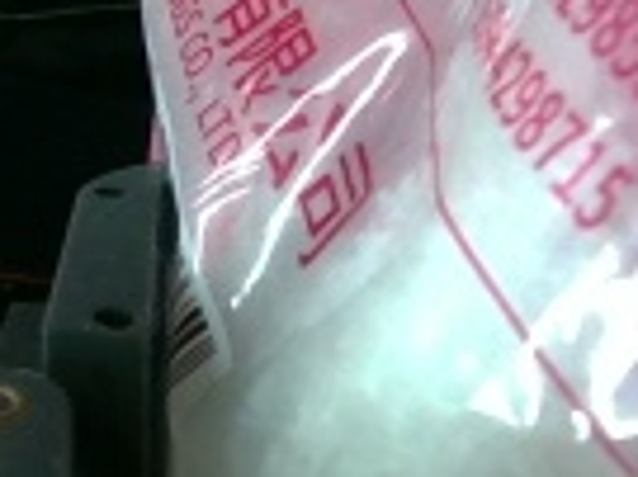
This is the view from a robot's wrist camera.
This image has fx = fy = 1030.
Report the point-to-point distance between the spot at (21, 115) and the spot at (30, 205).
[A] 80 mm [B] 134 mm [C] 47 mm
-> [B] 134 mm
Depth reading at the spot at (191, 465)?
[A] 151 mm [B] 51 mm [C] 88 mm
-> [C] 88 mm
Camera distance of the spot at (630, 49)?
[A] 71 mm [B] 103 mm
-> [A] 71 mm
